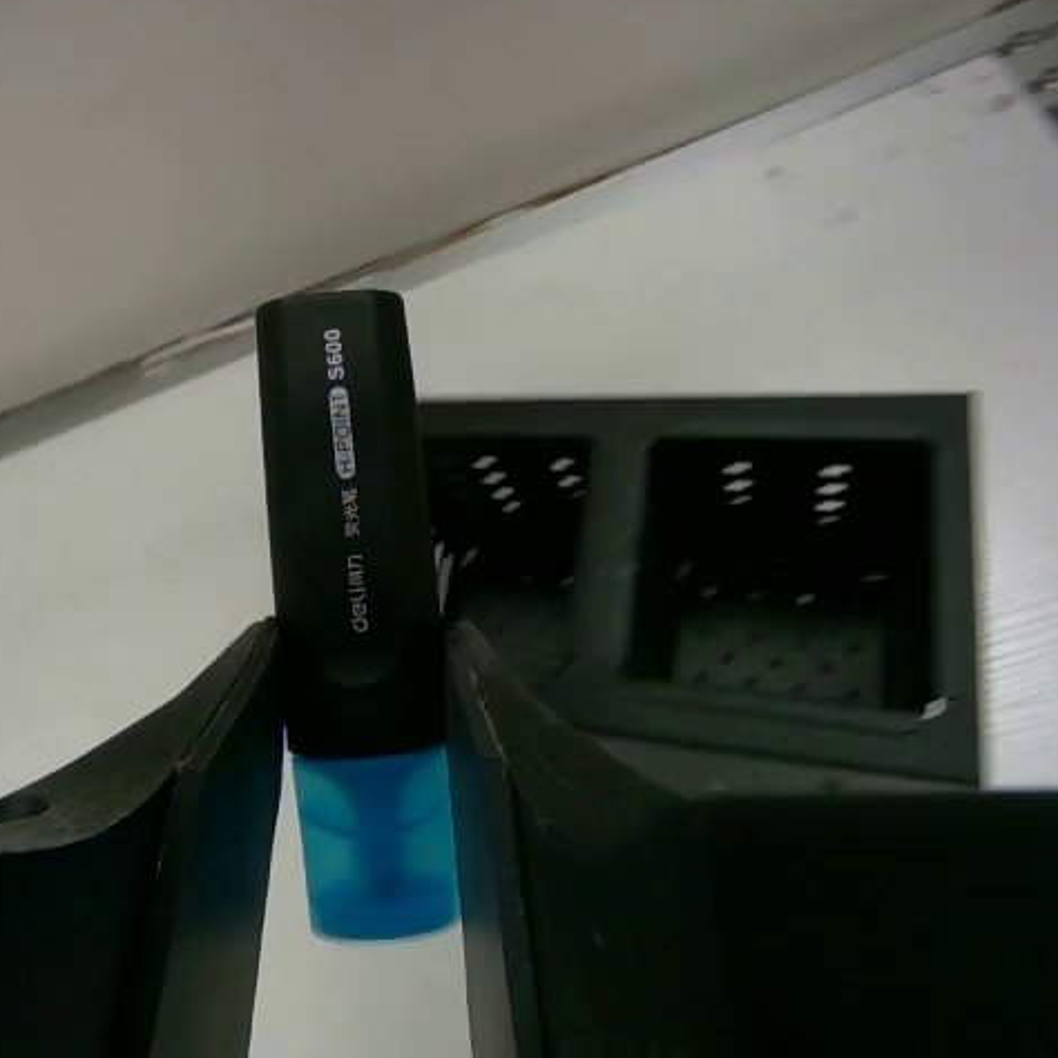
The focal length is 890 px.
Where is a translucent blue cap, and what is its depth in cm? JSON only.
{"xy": [378, 835], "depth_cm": 13.0}
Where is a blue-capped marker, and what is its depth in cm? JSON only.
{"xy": [353, 556], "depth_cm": 13.8}
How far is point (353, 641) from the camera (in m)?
0.13
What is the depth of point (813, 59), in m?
0.46
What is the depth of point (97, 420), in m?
0.55
